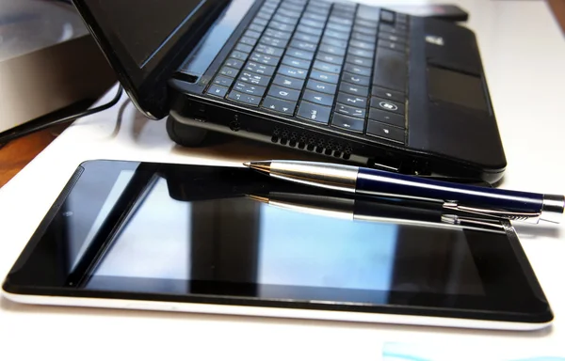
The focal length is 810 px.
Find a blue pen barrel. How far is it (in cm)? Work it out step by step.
Location: (444, 191)
Endpoints: (358, 180), (540, 204)
Span in pixels = √((540 − 358)² + (204 − 180)²) = 184 px
Real span ≈ 7.3 cm
Distance from the camera = focal length × real span / span in pixels = 810 × 7.3 / 184 = 32.1 cm
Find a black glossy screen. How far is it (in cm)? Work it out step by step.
Location: (260, 243)
Endpoints: (49, 225), (524, 274)
Span in pixels = √((524 − 49)² + (274 − 225)²) = 478 px
Real span ≈ 17.4 cm
Distance from the camera = focal length × real span / span in pixels = 810 × 17.4 / 478 = 29.5 cm
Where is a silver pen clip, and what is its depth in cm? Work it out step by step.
Location: (495, 212)
Endpoints: (443, 206), (539, 219)
Span in pixels = √((539 − 443)² + (219 − 206)²) = 97 px
Real span ≈ 3.8 cm
Distance from the camera = focal length × real span / span in pixels = 810 × 3.8 / 97 = 31.7 cm
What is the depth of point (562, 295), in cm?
29.5
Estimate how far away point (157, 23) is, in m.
0.352
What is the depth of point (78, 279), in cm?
27.7
